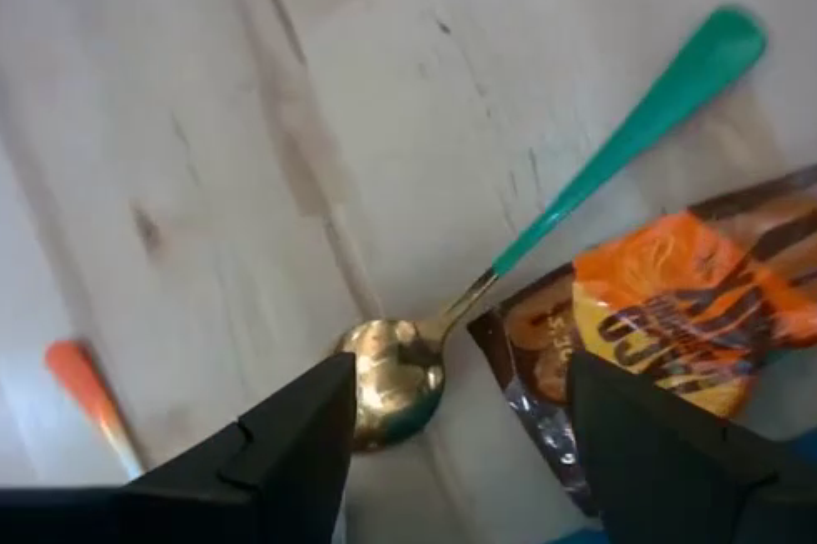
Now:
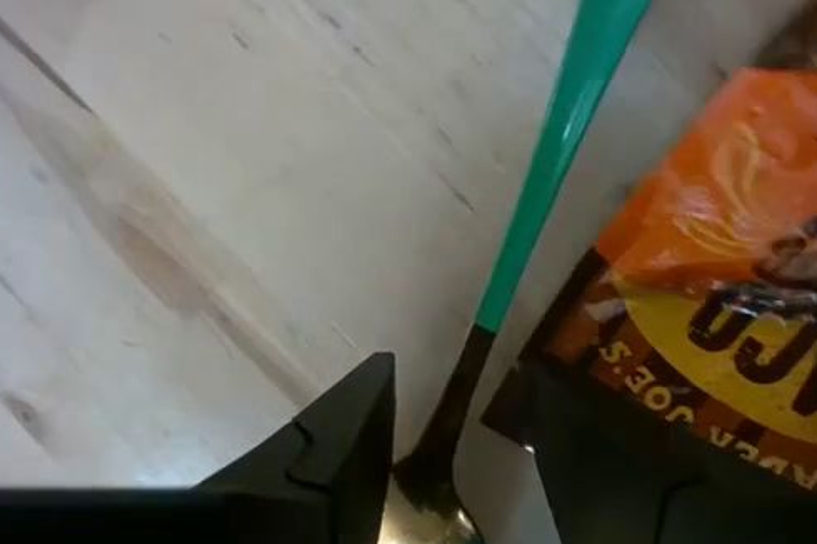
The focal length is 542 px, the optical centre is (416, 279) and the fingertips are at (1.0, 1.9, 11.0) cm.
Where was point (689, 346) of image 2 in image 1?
[595, 333]
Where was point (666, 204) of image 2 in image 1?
[614, 258]
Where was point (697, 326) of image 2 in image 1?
[604, 324]
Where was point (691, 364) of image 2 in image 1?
[593, 341]
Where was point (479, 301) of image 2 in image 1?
[493, 258]
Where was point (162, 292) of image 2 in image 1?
[296, 193]
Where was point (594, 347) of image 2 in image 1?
[546, 315]
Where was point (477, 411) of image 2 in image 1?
[467, 319]
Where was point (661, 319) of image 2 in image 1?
[587, 313]
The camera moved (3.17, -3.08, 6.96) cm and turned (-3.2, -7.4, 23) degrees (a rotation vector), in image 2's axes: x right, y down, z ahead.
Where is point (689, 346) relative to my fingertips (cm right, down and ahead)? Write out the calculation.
Match in image 1: (595, 333)
Lens distortion: small
Without the rotation = (595, 333) rotated by (3.2, 7.4, -23) degrees = (676, 213)
Parallax in y = 213 - 346 = -133 px
Pixels from centre = 213 - 279 = -66 px
Depth = (focal length * move down - pixels from centre * move ahead) / parallax = (542 * (-3.08) - (-66) * 6.96) / (-133) = (-1669.36 - (-459.36)) / (-133) = -1210 / (-133) = 9.1 cm
Right of the camera = (x - centre x) * depth / focal length = (689 - 416) * 9.1 / 542 = 4.6 cm
Down from the camera = (y - centre y) * depth / focal length = (346 - 279) * 9.1 / 542 = 1.1 cm
From the fingertips = (right, down, depth) - fingertips = (4.6, 1.1, 9.1) - (1.0, 1.9, 11.0) = (3.6, -0.8, -1.9) cm
Between the fingers? maybe
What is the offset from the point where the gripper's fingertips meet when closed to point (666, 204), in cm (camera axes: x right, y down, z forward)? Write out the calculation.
Match in image 1: (614, 258)
Lens distortion: small
Without the rotation = (614, 258) rotated by (3.2, 7.4, -23) degrees = (665, 131)
Parallax in y = 131 - 204 = -73 px
Pixels from centre = 131 - 279 = -148 px
Depth = (focal length * move down - pixels from centre * move ahead) / parallax = (542 * (-3.08) - (-148) * 6.96) / (-73) = (-1669.36 - (-1030.08)) / (-73) = -639.28 / (-73) = 8.8 cm
Right of the camera = (x - centre x) * depth / focal length = (666 - 416) * 8.8 / 542 = 4.1 cm
Down from the camera = (y - centre y) * depth / focal length = (204 - 279) * 8.8 / 542 = -1.2 cm
From the fingertips = (right, down, depth) - fingertips = (4.1, -1.2, 8.8) - (1.0, 1.9, 11.0) = (3.1, -3.1, -2.2) cm
Between the fingers? no
